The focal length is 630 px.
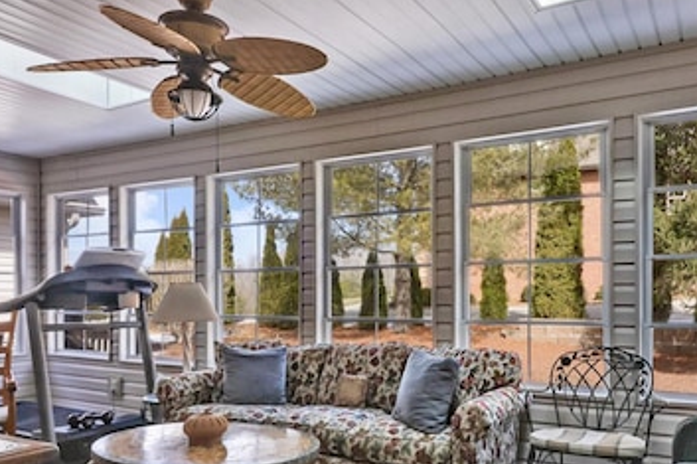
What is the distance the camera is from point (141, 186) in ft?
20.2

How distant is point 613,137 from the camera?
3766 millimetres

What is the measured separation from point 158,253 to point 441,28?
3.65 meters

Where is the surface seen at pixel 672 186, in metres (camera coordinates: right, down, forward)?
(1.91, -0.27, 3.61)

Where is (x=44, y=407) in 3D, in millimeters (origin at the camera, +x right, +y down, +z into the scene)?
(-1971, 1159, 4210)

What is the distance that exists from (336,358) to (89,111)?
2702 mm

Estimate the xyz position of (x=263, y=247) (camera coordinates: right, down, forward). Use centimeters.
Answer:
(-69, 15, 537)

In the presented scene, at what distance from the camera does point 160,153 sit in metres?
5.94

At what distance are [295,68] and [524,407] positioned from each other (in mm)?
2371

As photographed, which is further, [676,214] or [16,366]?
[16,366]

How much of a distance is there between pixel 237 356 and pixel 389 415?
3.95ft

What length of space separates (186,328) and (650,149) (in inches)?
131

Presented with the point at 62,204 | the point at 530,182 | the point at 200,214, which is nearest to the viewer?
the point at 530,182

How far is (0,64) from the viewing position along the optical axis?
14.3ft

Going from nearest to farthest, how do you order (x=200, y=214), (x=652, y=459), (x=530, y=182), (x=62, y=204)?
1. (x=652, y=459)
2. (x=530, y=182)
3. (x=200, y=214)
4. (x=62, y=204)

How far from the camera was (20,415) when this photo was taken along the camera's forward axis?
5385 millimetres

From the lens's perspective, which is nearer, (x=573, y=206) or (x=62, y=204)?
(x=573, y=206)

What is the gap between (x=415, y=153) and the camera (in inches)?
181

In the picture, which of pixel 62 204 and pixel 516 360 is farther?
pixel 62 204

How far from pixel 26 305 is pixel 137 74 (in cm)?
172

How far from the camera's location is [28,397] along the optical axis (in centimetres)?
636

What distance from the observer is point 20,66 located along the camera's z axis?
4455 millimetres

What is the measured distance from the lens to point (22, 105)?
4993 millimetres
